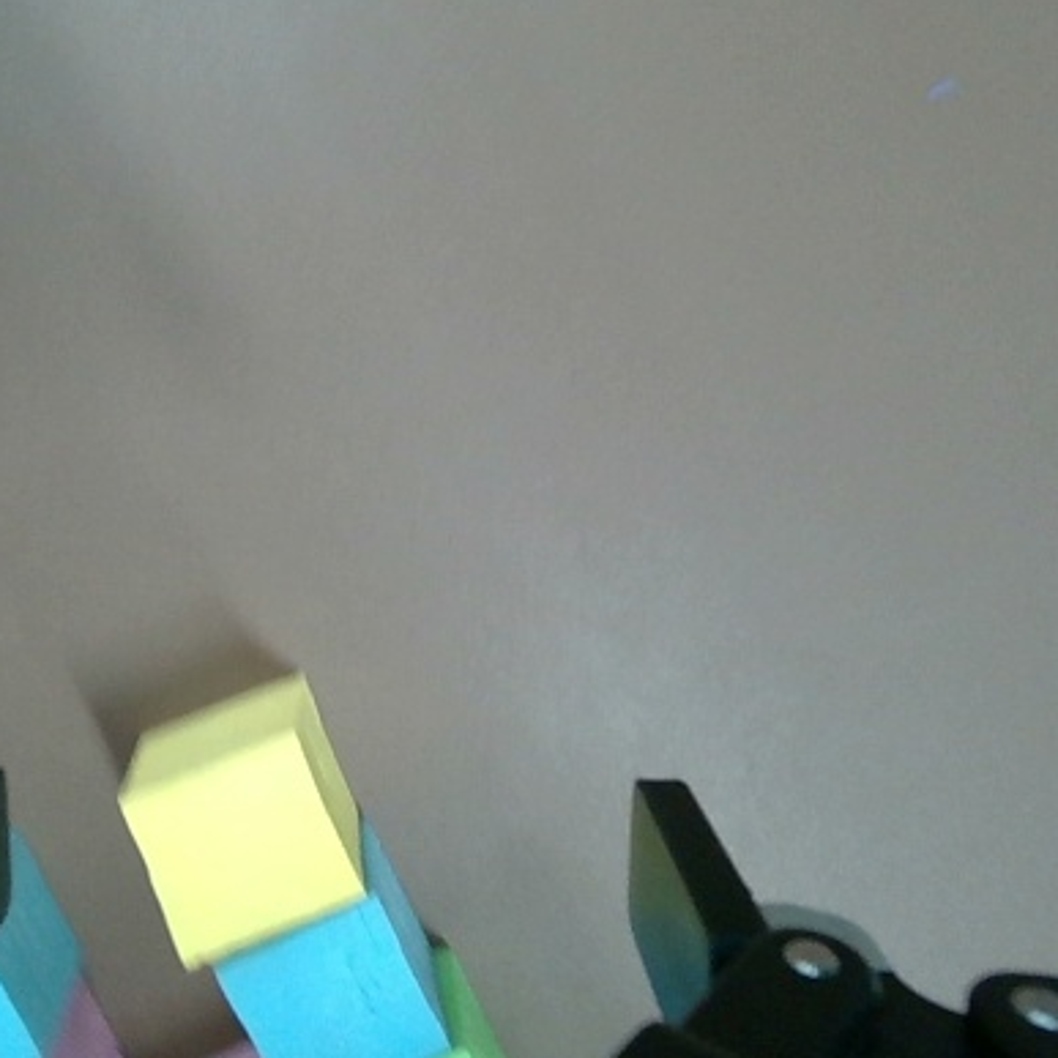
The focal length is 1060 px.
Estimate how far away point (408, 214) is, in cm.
38.6
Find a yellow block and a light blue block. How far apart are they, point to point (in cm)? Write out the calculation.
Yellow block: pixel (236, 802), depth ≈ 32.9 cm
Light blue block: pixel (334, 996), depth ≈ 34.2 cm
Difference across the image ≈ 7.4 cm
Depth difference = 34.2 - 32.9 = 1.3 cm
Total distance = sqrt(difference across the image^2 + depth difference^2) = sqrt(7.4^2 + 1.3^2) = 7.5 cm
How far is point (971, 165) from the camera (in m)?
0.400
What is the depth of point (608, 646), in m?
0.404
